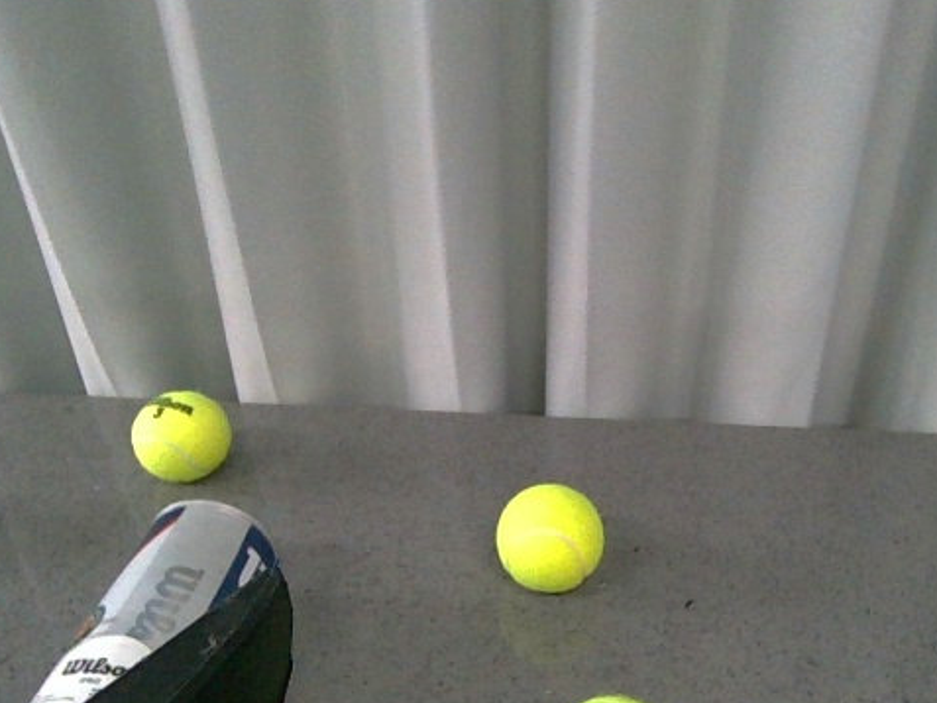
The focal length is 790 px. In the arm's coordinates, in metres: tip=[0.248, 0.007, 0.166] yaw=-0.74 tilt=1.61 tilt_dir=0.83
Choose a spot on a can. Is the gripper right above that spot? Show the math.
Can: at (140, 615)
Going straight down, the gripper lands: below the picture
Gap right in the picture ≈ -0.184 m
Gap up in the picture ≈ 0.175 m
Picture right, in the arm's axes = (cos(yaw), sin(yaw)) = (cos(-0.74), sin(-0.74)) = (0.738, -0.674)
Picture up, in the arm's axes = (-sin(yaw), cos(yaw)) = (0.674, 0.738)
Move = gap right × picture right + gap up × picture up = -0.184 × (0.738, -0.674) + 0.175 × (0.674, 0.738) = (-0.018, 0.253) m
New position = tip + move = (0.248, 0.007) + (-0.018, 0.253) = (0.230, 0.260) m
Length of the move = √((-0.018)² + 0.253²) = 0.254 m
Lined up (within 0.02 m)? 0.254 ≥ 0.02, so no
